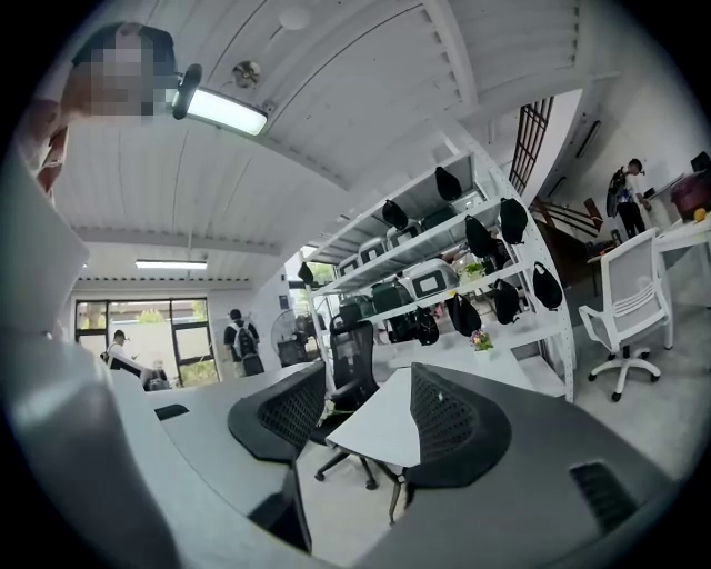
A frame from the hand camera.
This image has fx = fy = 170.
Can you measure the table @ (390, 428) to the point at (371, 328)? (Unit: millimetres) 753 millimetres
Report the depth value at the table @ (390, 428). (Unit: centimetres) 43.9 centimetres
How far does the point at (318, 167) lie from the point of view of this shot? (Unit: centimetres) 172.3 centimetres
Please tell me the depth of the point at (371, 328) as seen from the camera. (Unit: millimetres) 1177 millimetres
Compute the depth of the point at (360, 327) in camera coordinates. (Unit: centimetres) 125.1 centimetres
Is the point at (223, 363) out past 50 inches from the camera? yes
